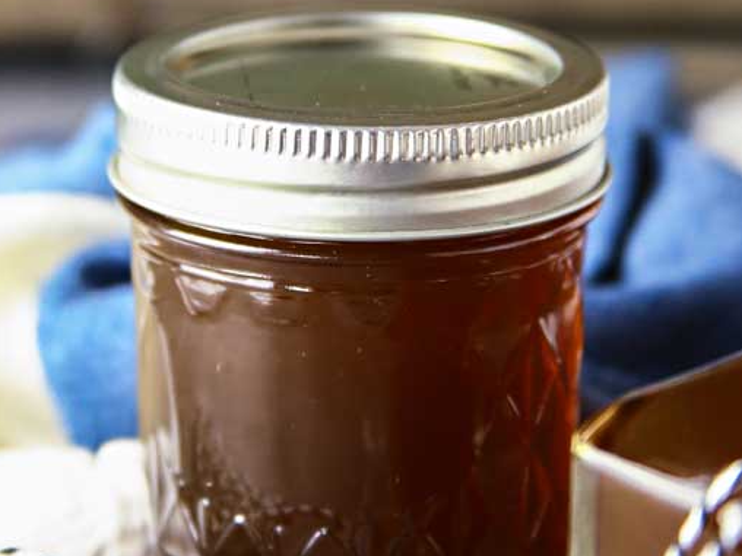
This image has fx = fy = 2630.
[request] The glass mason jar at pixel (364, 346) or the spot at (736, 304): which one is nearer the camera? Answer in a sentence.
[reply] In the depth comparison of the glass mason jar at pixel (364, 346) and the spot at (736, 304), the closer one is the glass mason jar at pixel (364, 346).
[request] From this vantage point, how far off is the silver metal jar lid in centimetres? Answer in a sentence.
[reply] In camera coordinates, the silver metal jar lid has a depth of 36.3 centimetres.
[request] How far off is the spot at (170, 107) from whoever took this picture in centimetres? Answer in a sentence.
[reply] The spot at (170, 107) lies at roughly 37.6 centimetres from the camera.
